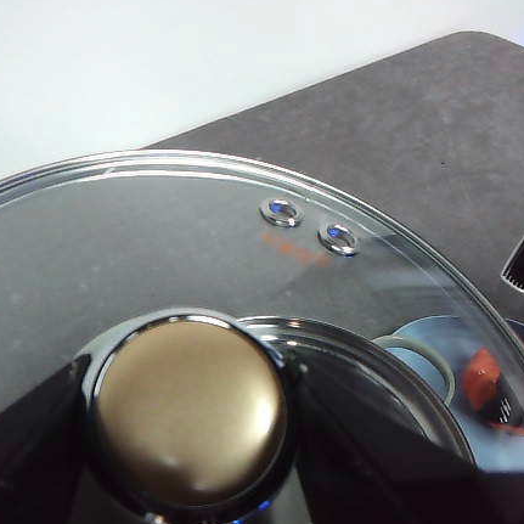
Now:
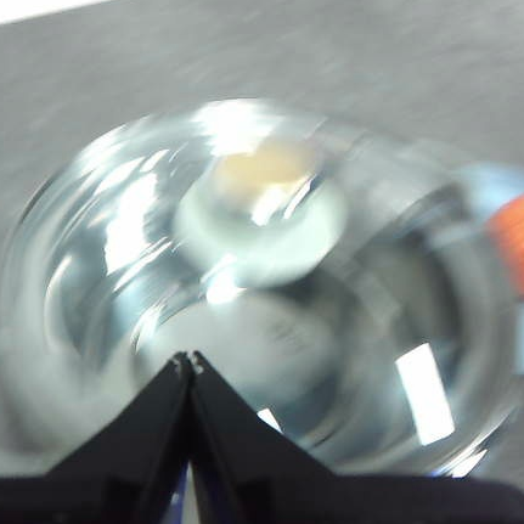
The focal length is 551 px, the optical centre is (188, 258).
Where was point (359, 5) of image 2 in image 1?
[352, 139]
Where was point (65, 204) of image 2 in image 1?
hidden
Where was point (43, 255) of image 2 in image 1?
hidden
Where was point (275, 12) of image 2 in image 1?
[279, 153]
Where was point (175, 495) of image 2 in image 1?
on the gripper
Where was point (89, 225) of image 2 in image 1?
hidden
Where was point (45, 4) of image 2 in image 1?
hidden
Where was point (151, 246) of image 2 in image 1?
hidden
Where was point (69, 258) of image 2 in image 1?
hidden
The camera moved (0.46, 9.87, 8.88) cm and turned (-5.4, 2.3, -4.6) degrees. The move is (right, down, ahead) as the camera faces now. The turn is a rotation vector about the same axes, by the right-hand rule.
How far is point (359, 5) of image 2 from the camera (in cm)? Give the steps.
In image 1: (352, 139)
Lens distortion: small
With the camera's turn undone = (352, 139) rotated by (5.4, -2.3, 4.6) degrees = (343, 98)
Shift in y = 98 - 5 = 93 px
Pixels from centre = 98 - 258 = -160 px
Depth = (focal length * move down - pixels from centre * move ahead) / shift = (551 * 9.87 - (-160) * 8.88) / 93 = (5438.37 - (-1420.8)) / 93 = 6859.17 / 93 = 73.8 cm
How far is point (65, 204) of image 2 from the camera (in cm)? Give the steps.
In image 1: hidden, so can't triangulate
Depth ~ 30.9 cm
